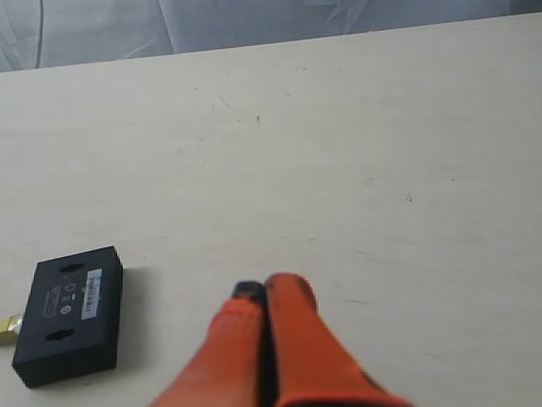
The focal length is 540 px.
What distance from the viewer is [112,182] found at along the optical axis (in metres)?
0.481

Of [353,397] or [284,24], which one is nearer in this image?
[353,397]

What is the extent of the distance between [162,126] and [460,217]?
305mm

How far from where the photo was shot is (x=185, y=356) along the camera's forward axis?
1.077ft

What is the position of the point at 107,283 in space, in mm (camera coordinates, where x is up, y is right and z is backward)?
(-52, -105, -349)

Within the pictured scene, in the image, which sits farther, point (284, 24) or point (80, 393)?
point (284, 24)

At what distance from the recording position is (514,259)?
34.8 cm

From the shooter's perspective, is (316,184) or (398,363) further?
(316,184)

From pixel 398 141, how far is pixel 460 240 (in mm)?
126

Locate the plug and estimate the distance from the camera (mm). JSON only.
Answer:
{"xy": [1, 327], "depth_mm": 348}

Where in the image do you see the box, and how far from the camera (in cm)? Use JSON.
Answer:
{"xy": [71, 312], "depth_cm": 33.3}

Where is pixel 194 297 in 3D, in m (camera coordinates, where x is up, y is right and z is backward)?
(-0.062, -0.051, -0.363)

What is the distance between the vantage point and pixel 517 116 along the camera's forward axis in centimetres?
46.7

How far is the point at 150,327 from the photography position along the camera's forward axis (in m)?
0.348

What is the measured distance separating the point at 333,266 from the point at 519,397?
13.1 centimetres

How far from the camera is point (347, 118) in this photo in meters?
0.504

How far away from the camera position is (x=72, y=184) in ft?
1.602

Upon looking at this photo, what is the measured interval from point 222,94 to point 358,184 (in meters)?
0.220

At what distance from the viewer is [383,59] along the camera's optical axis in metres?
0.587
